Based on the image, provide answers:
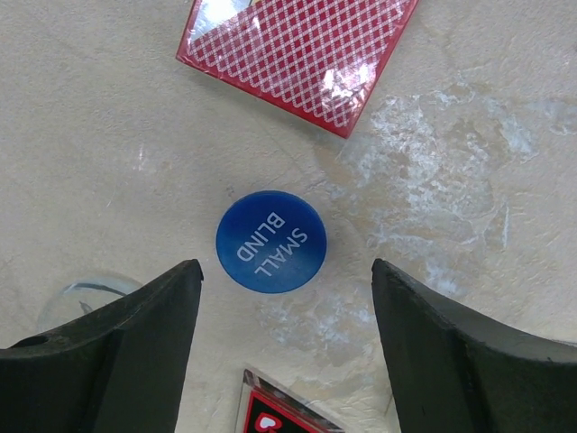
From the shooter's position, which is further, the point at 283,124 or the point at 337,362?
the point at 337,362

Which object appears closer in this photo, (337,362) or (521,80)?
(521,80)

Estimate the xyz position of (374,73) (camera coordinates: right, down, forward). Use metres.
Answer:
(0.028, -0.047, 0.129)

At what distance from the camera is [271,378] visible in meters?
0.204

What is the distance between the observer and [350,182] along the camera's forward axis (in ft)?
0.542

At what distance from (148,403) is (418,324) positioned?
6.9 cm

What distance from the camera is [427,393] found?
0.092 meters

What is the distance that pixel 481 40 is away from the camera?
0.145 metres

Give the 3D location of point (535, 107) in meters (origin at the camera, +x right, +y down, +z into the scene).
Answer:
(0.097, -0.043, 0.154)

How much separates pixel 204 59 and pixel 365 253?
0.105 metres

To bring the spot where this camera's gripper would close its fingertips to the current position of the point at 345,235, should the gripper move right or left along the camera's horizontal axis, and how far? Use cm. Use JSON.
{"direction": "right", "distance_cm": 2.7}

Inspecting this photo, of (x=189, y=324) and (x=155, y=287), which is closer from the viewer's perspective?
(x=155, y=287)

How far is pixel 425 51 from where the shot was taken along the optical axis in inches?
5.77

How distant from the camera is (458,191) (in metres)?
0.166

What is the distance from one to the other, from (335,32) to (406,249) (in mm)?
97

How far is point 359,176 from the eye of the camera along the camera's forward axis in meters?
0.164

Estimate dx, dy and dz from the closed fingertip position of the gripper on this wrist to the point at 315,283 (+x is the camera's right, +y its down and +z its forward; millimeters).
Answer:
(15, 3, 35)

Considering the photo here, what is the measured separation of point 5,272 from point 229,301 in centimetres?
10.6

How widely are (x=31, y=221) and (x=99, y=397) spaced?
135mm

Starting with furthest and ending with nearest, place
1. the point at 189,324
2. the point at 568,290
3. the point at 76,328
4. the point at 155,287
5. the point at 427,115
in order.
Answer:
the point at 568,290, the point at 427,115, the point at 189,324, the point at 155,287, the point at 76,328

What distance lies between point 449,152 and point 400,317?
0.080 meters

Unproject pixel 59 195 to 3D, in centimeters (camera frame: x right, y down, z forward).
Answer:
(-9.9, -0.9, 16.8)

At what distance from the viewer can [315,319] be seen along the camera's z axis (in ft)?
0.625

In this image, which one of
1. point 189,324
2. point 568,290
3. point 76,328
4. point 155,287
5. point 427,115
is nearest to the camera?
point 76,328

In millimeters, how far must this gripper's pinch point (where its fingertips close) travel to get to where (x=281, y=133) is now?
62

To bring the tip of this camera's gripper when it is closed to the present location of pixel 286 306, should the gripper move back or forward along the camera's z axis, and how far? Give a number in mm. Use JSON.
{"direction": "forward", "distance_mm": 40}

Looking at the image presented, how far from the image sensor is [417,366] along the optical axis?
9.9cm
